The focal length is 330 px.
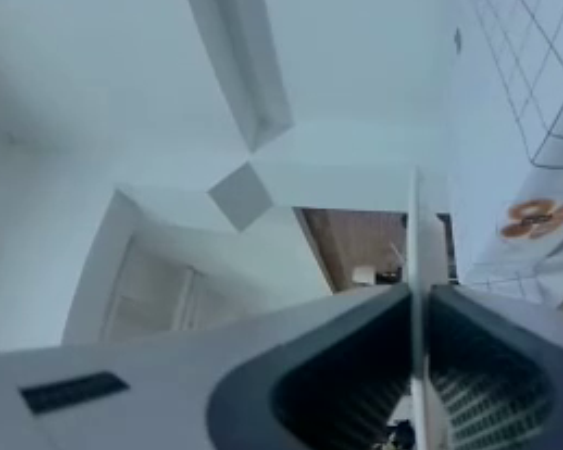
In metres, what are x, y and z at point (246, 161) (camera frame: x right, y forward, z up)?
(-0.132, 1.267, 0.225)

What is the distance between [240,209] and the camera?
1.44m

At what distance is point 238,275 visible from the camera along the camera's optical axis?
10.514ft

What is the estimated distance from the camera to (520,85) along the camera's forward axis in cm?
28.4

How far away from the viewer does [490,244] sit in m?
0.44

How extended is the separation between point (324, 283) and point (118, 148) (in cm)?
208.2

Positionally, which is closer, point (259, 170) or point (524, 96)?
point (524, 96)

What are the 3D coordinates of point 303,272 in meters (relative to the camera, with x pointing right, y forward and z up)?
(0.164, 2.801, -0.381)

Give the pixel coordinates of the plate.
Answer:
(416, 220)

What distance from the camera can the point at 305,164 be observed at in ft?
3.94

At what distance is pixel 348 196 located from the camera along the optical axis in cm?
135.9

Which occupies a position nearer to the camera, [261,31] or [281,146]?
[261,31]

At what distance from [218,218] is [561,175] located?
130.6 centimetres

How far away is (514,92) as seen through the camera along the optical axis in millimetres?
305

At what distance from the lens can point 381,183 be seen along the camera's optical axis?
1.22 meters

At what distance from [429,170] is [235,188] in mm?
728

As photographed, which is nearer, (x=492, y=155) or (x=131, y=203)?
(x=492, y=155)

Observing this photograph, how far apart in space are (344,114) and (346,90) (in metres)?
0.12
